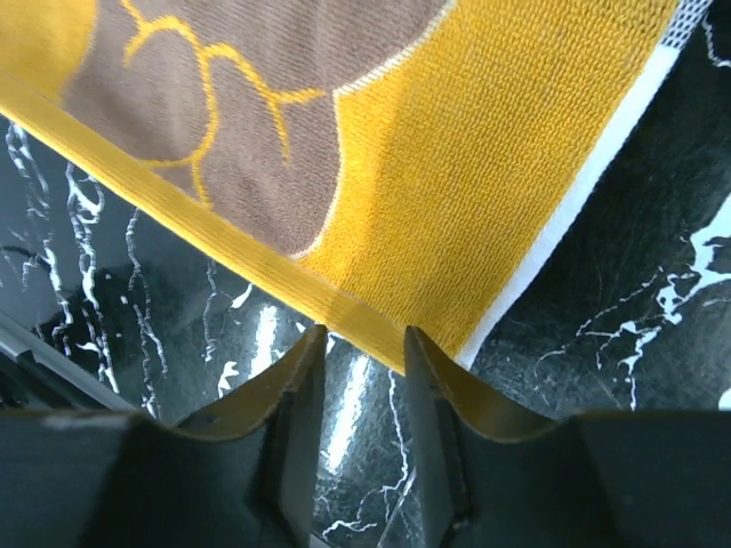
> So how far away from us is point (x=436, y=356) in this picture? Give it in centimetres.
Looks like 11.3 centimetres.
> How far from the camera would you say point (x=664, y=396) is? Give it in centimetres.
Point (x=664, y=396) sits about 13.0 centimetres away.
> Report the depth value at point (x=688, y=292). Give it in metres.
Point (x=688, y=292) sits about 0.118 metres away.
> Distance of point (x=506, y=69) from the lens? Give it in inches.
It's 4.5 inches away.
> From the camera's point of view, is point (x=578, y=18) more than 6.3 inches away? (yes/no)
no
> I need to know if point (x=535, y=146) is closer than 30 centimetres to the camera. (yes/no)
yes
